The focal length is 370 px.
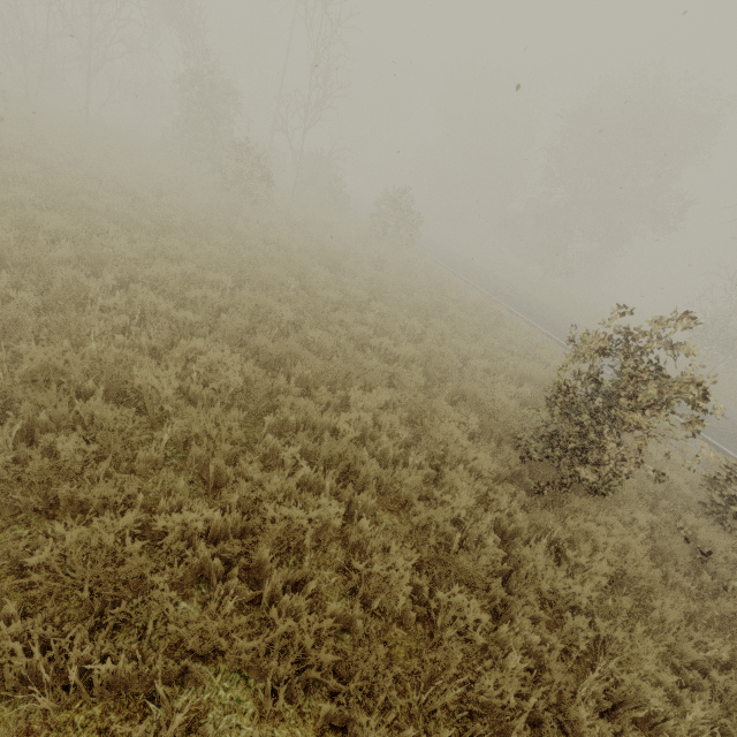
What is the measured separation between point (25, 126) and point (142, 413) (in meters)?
17.3

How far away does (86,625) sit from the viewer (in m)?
2.50

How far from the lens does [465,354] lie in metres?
9.48

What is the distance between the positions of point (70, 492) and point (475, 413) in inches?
226

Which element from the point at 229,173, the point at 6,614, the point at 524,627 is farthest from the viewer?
the point at 229,173

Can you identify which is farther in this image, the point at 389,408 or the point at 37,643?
the point at 389,408

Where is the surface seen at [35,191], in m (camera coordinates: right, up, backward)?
(-7.90, 4.19, -8.73)

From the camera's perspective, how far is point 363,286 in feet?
39.0

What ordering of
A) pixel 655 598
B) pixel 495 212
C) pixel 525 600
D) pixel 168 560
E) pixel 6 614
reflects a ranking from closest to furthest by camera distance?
1. pixel 6 614
2. pixel 168 560
3. pixel 525 600
4. pixel 655 598
5. pixel 495 212

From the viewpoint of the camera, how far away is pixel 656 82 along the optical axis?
25.7 metres

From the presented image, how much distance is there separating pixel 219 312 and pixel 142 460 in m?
4.13

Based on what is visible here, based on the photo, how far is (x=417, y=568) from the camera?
4148 millimetres

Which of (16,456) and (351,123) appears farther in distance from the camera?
(351,123)

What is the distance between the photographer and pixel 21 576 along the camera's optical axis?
2844 millimetres

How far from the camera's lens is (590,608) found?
13.5 ft

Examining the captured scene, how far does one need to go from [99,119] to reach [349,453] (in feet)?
89.7

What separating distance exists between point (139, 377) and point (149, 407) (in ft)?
1.36

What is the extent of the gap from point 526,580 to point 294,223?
16196 mm

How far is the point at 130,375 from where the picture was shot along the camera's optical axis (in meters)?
4.66

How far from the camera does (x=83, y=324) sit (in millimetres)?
4875

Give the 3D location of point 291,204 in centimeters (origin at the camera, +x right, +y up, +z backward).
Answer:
(-449, 962, -2161)
